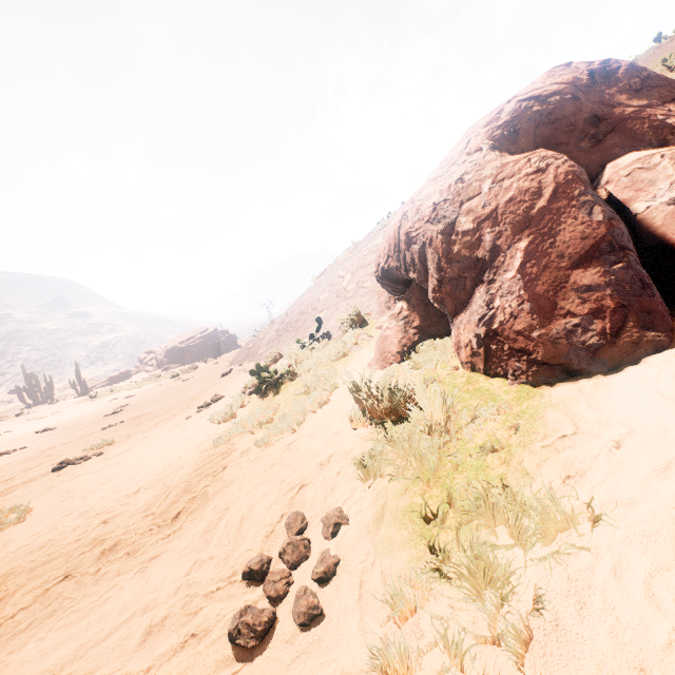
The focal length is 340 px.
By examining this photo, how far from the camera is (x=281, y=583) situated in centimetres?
172

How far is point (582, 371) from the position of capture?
2238mm

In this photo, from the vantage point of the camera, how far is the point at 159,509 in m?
3.29

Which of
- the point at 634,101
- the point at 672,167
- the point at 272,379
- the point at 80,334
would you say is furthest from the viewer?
the point at 80,334

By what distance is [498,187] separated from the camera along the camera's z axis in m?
2.75

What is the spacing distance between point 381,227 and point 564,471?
10.8m

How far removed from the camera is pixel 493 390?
2.59 m

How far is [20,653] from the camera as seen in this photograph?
197 centimetres

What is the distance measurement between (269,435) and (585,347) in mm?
3050

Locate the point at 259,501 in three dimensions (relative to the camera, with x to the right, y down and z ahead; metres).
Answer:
(-0.62, 1.30, 2.68)

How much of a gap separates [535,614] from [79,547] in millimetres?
3714

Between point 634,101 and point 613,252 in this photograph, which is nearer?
point 613,252

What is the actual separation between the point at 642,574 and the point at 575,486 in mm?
454

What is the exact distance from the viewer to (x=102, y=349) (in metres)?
74.8

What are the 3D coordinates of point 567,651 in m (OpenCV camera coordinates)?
(0.73, 0.99, 1.07)

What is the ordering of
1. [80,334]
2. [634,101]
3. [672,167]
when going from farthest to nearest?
[80,334] → [634,101] → [672,167]

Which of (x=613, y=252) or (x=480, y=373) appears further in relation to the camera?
(x=480, y=373)

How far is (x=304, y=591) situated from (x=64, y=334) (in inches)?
3882

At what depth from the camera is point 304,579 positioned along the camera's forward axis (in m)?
1.75

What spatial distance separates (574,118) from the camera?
3.21 metres

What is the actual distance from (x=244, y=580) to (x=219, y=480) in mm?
1640

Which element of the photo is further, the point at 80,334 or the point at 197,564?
the point at 80,334

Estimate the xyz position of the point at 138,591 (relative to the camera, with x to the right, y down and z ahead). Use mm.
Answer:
(-1298, 1656, 2203)
